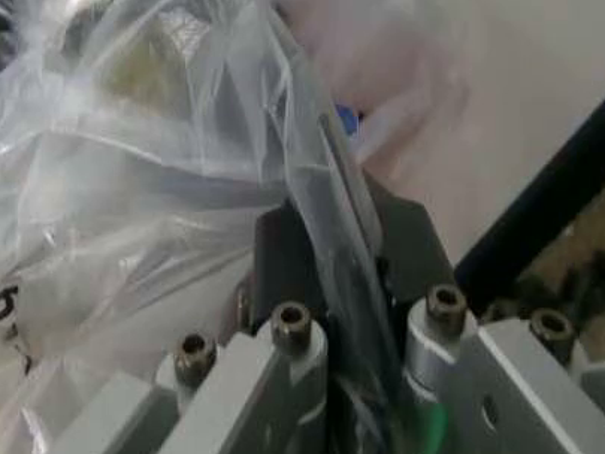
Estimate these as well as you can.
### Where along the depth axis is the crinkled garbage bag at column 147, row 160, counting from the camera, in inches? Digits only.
6

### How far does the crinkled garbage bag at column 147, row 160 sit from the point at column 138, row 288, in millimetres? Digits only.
31

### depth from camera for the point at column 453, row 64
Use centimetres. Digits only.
26

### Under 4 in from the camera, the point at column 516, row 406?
yes

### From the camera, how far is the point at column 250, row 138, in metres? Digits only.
0.13

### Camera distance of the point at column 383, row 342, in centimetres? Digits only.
10

